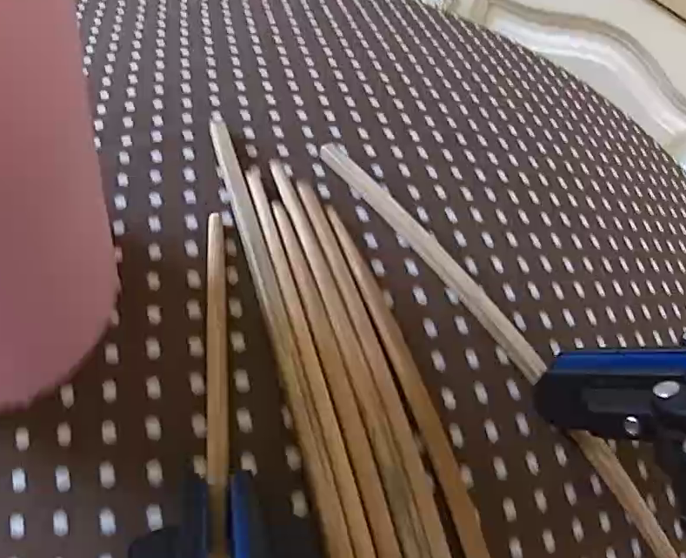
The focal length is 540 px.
depth of the surface at x=334, y=536
[centimetres] 11.6 centimetres
Say the depth of the surface at x=609, y=443. [centimetres] 15.3 centimetres
Is the surface at x=185, y=149 nearer to the point the photo was taken from than the surface at x=213, y=327? Yes or no? No
distance camera the surface at x=469, y=503
[centimetres] 12.8 centimetres
the camera and the surface at x=125, y=471 more than 6.2 centimetres apart? Yes or no? Yes
For this image, determine the depth of the surface at x=388, y=536. [centimetres] 11.9 centimetres
If you measured straight from the surface at x=334, y=536 to the surface at x=469, y=503 with a ruler, what would you get in centimetres? 3.7 centimetres
